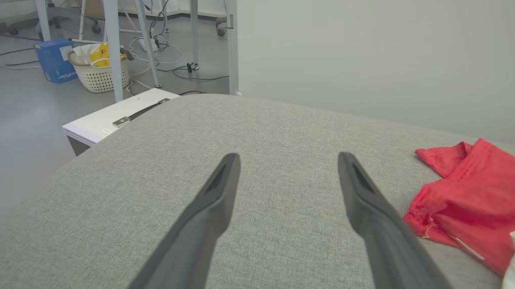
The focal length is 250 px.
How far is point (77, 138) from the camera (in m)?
0.666
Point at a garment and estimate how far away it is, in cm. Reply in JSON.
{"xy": [495, 198], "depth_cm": 21.7}
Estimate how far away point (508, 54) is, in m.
0.499
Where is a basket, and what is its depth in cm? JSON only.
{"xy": [94, 76], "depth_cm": 119.1}
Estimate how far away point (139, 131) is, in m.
0.353
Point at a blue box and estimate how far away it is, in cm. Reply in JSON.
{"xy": [52, 51], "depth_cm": 120.6}
